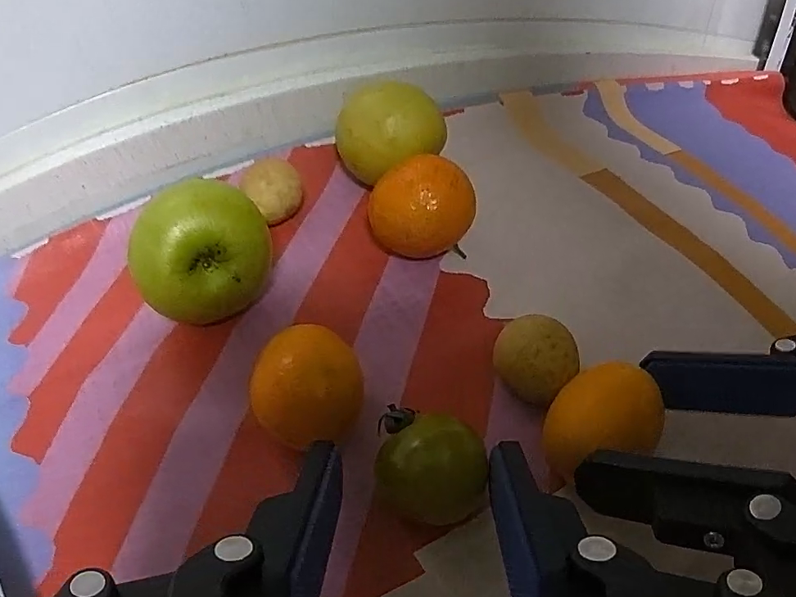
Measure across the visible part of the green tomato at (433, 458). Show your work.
Physical span ≈ 2.7 cm
Opposite edges: (423, 522), (441, 414)
Span in pixels = √((441 − 423)² + (522 − 414)²) = 109 px
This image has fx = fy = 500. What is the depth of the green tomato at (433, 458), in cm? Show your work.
Distance from the camera = focal length × physical span / span in pixels = 500 × 2.7 / 109 = 12.4 cm
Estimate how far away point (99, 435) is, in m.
0.13
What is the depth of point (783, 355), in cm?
11.3
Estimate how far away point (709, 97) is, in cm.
36.1
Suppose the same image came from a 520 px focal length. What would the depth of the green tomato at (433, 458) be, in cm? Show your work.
Distance from the camera = focal length × physical span / span in pixels = 520 × 2.7 / 109 = 12.9 cm
